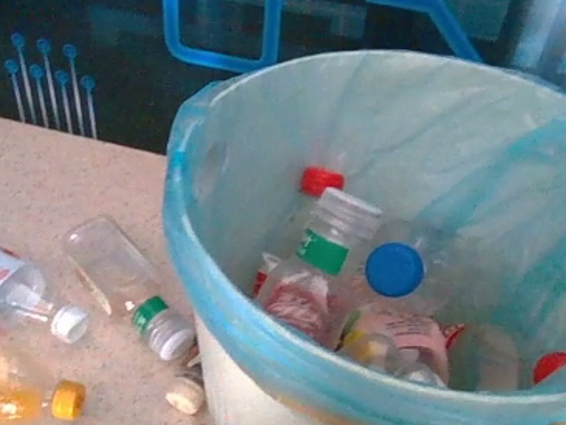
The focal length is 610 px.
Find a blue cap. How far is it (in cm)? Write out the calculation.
Location: (395, 269)
Edge pixels: (373, 290), (414, 249)
Size in pixels = √((414 − 373)² + (290 − 249)²) = 58 px
Physical size ≈ 3.2 cm
Distance = focal length × physical size ÷ size in pixels = 610 × 3.2 ÷ 58 = 33.7 cm
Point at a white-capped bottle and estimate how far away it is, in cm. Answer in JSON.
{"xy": [3, 286], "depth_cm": 54.7}
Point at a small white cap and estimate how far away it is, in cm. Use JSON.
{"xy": [68, 323], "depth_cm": 54.2}
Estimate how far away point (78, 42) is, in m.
0.726
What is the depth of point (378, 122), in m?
0.432
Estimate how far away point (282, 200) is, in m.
0.437
